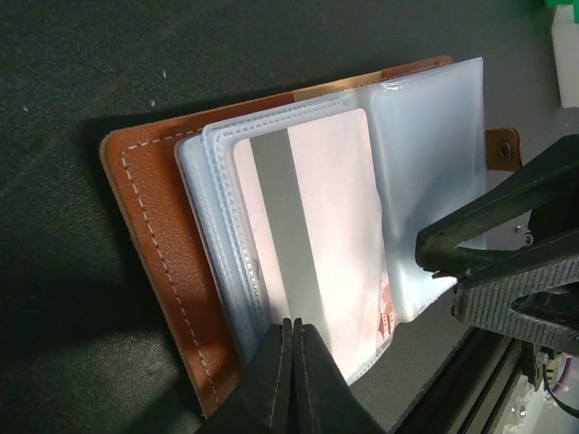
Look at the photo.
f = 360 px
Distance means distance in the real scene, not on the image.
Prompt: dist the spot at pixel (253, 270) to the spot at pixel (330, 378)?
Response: That's roughly 0.033 m.

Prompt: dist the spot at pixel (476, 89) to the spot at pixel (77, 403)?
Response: That's roughly 0.168 m.

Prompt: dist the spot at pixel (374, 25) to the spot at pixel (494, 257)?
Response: That's roughly 0.104 m.

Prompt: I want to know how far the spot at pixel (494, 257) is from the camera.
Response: Around 0.140 m.

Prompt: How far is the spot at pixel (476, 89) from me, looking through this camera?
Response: Close to 0.145 m.

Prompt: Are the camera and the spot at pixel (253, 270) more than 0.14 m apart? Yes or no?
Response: no

